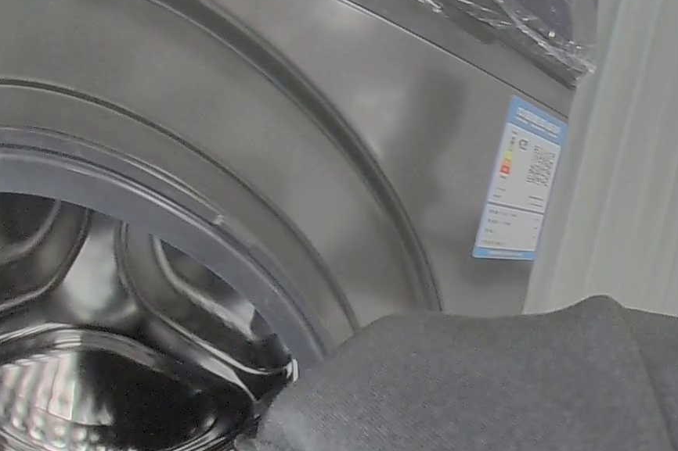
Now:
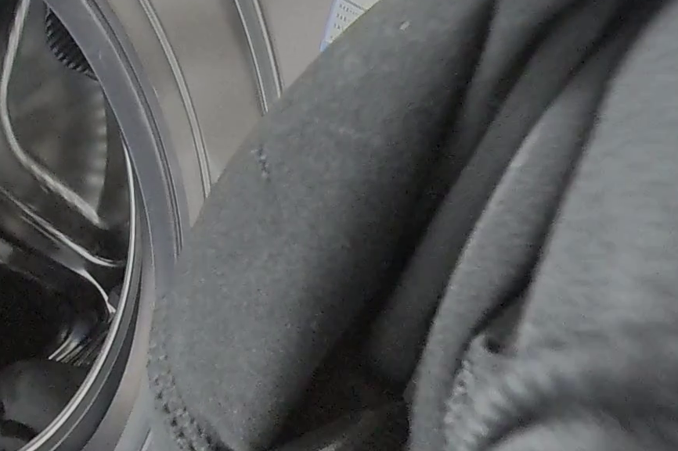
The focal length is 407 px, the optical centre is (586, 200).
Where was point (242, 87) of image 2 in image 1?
[401, 300]
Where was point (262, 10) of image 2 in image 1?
[417, 233]
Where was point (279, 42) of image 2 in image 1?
[434, 258]
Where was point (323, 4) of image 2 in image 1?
[473, 213]
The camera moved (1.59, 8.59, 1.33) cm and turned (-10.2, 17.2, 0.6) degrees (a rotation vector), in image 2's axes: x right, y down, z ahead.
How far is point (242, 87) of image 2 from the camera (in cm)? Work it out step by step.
In image 1: (401, 300)
Lens distortion: too large to triangulate
Depth ≈ 17.6 cm
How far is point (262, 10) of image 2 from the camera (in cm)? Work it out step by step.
In image 1: (417, 233)
Lens distortion: too large to triangulate
Depth ≈ 16.9 cm
